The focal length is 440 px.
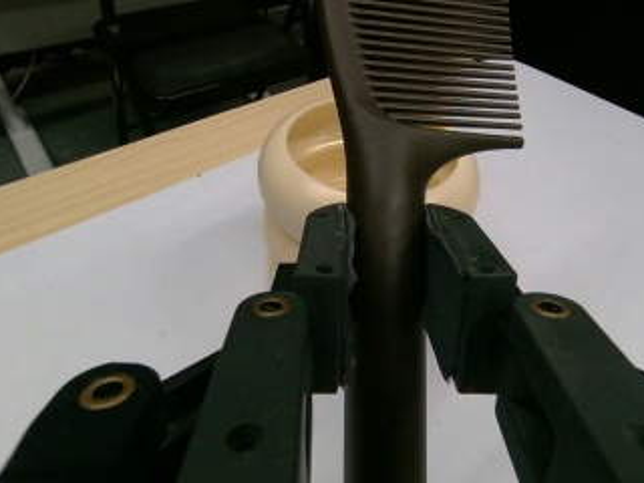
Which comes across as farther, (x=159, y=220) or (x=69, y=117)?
(x=69, y=117)

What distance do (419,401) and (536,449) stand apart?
0.119 feet

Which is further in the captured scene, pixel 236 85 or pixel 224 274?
pixel 236 85

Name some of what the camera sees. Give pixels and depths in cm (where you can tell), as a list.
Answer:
- dark brown comb [387, 202]: 10.2 cm
- cream ribbed cup [302, 151]

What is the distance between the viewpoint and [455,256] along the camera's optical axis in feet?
0.273

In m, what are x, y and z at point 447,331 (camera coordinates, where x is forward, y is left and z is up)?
(0.084, -0.025, -0.018)

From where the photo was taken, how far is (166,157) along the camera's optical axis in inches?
14.93

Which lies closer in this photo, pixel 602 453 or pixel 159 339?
pixel 602 453

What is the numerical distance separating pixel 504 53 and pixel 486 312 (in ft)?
0.291

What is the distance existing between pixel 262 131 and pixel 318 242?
33.9 cm

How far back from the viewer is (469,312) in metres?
0.077

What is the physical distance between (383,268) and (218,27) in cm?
111.0

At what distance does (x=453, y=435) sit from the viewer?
0.663ft

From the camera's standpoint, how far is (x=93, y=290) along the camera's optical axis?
0.256m

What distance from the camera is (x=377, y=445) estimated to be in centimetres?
9.5

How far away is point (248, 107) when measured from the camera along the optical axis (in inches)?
17.33

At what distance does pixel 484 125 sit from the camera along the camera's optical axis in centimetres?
11.6

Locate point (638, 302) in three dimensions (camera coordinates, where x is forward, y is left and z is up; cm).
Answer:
(25.8, -19.9, -3.9)
